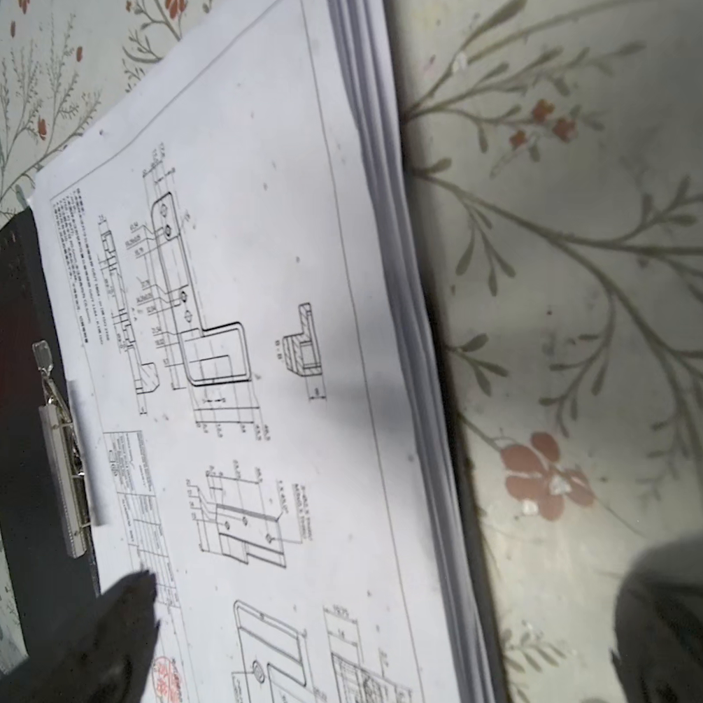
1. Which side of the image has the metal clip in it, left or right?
Left.
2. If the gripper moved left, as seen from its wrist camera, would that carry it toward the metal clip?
Yes.
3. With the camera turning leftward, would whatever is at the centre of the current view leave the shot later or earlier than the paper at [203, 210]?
Earlier.
